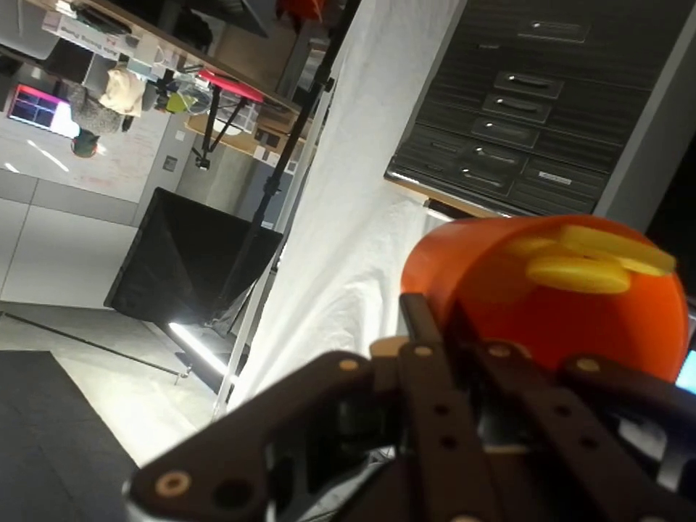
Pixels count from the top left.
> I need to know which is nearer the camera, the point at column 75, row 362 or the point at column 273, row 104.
the point at column 273, row 104
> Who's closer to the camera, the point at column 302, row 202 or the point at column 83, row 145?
the point at column 302, row 202
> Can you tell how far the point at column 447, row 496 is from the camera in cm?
7 centimetres
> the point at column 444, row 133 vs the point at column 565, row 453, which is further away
the point at column 444, row 133
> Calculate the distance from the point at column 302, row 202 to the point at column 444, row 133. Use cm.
49 centimetres
